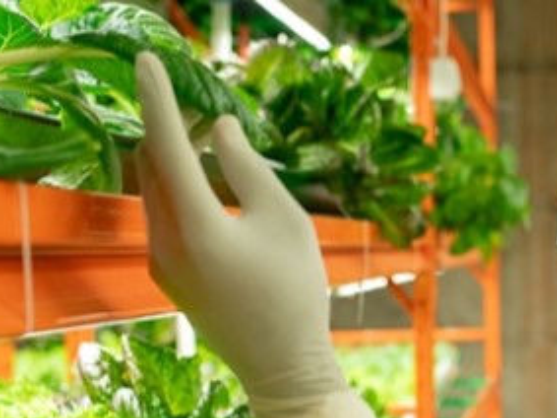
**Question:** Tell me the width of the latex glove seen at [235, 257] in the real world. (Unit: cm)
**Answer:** 8.4 centimeters.

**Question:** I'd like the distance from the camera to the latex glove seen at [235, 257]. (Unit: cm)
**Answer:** 87.1 centimeters.

